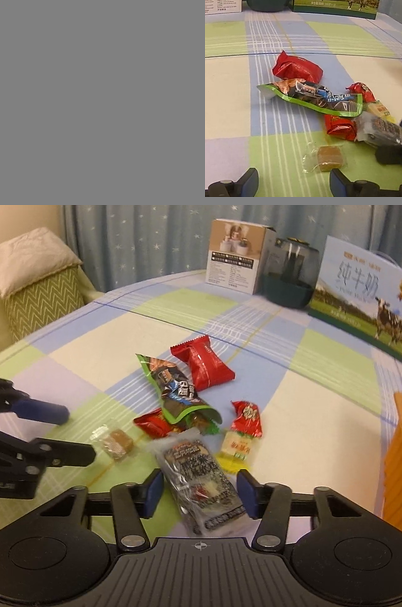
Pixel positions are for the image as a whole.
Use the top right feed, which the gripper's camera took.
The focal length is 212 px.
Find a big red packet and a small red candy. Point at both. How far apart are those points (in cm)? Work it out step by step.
Big red packet: at (297, 69), depth ≈ 25.3 cm
Small red candy: at (340, 127), depth ≈ 20.0 cm
Offset in the image plane ≈ 8.0 cm
Depth offset = 25.3 − 20.0 = 5.3 cm
Straight-line distance = √(offset in the image plane² + depth offset²) = √(8.0² + 5.3²) = 9.6 cm
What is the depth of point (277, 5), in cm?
50.0
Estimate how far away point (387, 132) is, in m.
0.190
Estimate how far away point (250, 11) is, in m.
0.501
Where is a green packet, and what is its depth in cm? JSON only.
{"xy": [317, 98], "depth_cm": 21.7}
